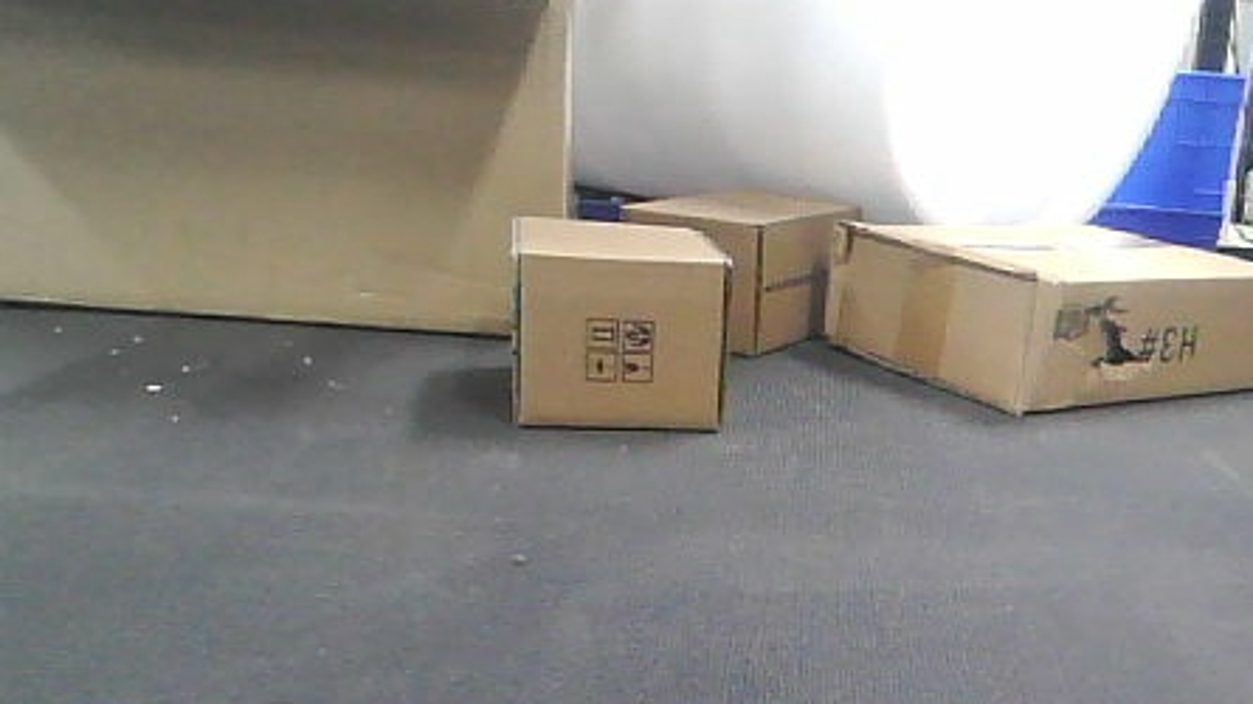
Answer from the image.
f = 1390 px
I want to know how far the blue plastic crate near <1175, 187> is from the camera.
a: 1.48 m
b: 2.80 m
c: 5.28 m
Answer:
a
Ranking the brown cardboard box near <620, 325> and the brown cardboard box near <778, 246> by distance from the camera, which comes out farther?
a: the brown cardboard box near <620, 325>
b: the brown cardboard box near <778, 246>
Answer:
b
